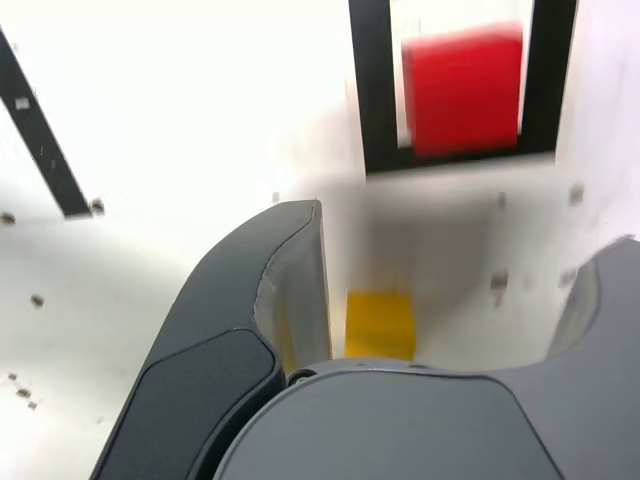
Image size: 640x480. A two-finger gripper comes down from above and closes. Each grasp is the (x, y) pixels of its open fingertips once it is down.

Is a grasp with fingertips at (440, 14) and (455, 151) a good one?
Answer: Yes

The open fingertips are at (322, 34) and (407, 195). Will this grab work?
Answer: No

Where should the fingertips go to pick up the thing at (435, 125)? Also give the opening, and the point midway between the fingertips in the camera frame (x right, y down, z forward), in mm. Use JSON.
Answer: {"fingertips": [[382, 97], [527, 76]], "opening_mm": 65, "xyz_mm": [63, -71, 180]}

